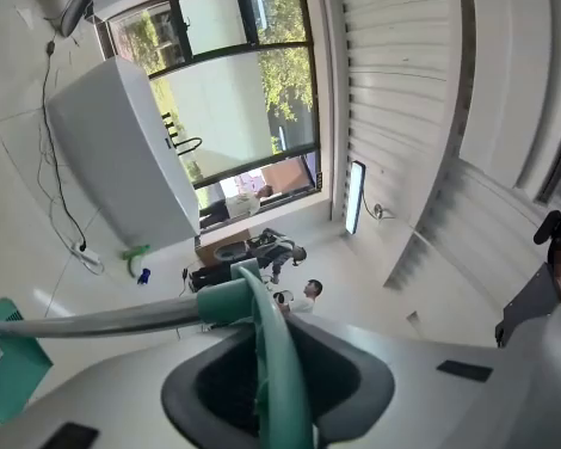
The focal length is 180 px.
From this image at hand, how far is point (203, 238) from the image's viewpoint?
516.8cm

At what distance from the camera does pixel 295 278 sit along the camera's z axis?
5.391m

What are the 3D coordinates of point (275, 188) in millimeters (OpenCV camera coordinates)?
(-165, -1131, 5544)

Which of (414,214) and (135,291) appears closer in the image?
(135,291)

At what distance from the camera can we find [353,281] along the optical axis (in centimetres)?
513.8

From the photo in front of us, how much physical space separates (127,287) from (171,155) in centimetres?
180.9

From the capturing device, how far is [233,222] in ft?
17.888

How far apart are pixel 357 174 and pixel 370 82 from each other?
6.657ft

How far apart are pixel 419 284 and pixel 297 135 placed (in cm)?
505.3

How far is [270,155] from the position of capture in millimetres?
4859

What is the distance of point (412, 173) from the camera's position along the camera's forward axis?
3.035 metres

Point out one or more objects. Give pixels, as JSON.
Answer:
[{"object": "green handle", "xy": [264, 382]}, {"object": "grey shaft", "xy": [94, 323]}]

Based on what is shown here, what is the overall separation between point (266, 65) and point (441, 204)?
15.531 feet

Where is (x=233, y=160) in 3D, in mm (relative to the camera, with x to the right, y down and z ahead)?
(-1248, -1698, 4579)

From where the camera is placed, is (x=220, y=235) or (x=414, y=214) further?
(x=220, y=235)

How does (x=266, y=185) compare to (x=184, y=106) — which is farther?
(x=266, y=185)

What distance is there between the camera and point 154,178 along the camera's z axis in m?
1.720

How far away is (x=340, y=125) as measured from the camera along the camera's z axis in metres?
4.226
